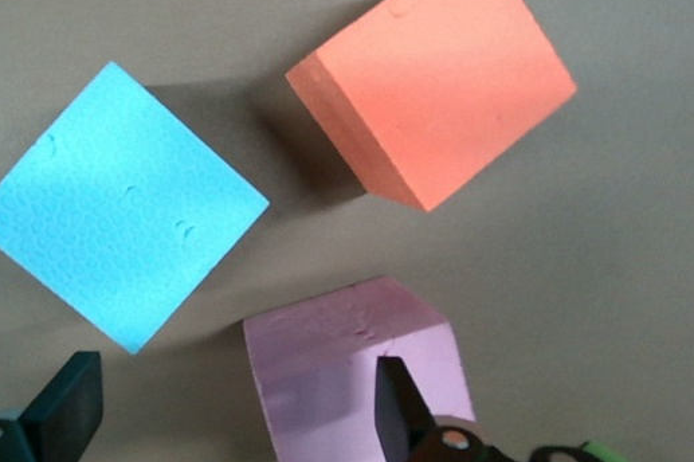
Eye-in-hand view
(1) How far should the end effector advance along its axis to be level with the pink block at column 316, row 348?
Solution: 0.7 cm.
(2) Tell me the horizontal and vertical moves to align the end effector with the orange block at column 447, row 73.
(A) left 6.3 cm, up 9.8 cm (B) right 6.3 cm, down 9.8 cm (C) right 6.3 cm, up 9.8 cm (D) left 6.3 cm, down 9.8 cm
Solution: (C)
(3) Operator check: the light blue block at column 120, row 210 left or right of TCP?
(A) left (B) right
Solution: (A)
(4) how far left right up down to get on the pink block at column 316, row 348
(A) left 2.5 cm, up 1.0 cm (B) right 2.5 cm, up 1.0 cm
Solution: (B)
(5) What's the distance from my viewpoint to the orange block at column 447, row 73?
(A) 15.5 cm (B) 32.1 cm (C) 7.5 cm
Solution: (A)
